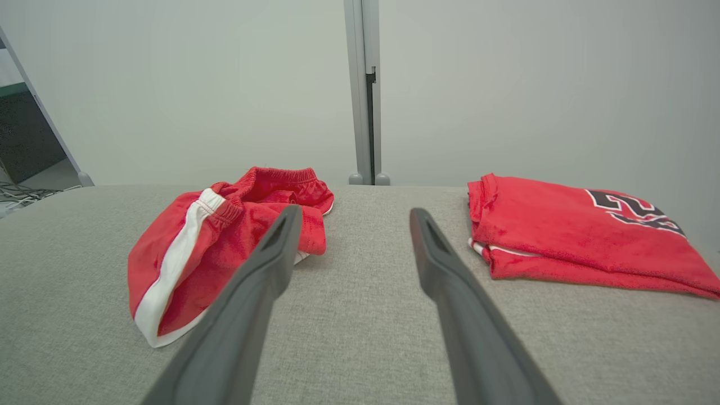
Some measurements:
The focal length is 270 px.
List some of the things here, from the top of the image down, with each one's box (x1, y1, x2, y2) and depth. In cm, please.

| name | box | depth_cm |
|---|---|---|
| folded red garment | [128, 168, 334, 347] | 19.5 |
| folded red garment | [469, 174, 720, 299] | 26.9 |

